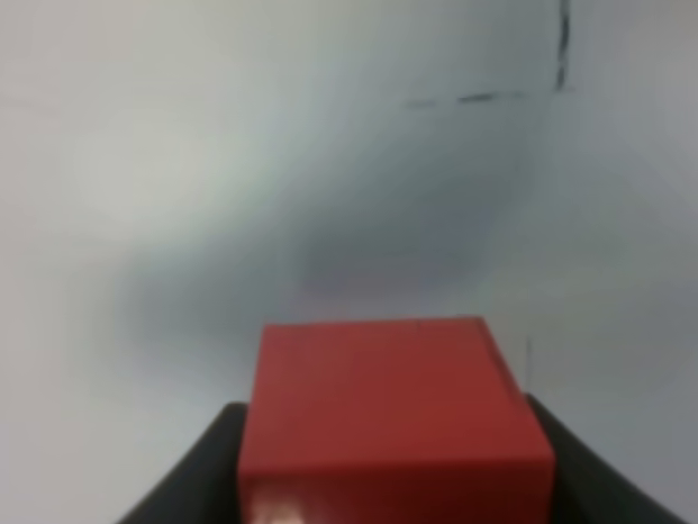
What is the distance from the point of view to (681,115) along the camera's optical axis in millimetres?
149

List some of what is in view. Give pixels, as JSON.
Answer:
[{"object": "red cube", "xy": [388, 417]}]

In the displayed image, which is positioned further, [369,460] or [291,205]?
[291,205]

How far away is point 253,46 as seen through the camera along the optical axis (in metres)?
0.140

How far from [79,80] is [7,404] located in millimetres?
76

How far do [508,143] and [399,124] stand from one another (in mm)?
24

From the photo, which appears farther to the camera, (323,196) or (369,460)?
(323,196)

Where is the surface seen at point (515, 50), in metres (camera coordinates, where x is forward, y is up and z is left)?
(0.144, 0.044, -0.035)

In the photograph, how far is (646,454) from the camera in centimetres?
9.8

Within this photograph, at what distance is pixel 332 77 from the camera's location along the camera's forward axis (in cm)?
14.3

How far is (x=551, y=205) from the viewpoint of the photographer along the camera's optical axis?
0.503 feet

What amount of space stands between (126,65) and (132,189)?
0.025 meters

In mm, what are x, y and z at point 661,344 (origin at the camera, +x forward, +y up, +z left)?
(163, -20, -74)

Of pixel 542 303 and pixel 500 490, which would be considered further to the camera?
pixel 542 303

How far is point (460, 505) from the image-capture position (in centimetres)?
9.7

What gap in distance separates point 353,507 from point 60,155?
3.79 inches

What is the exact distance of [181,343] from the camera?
0.158 meters

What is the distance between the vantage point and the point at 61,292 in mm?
153
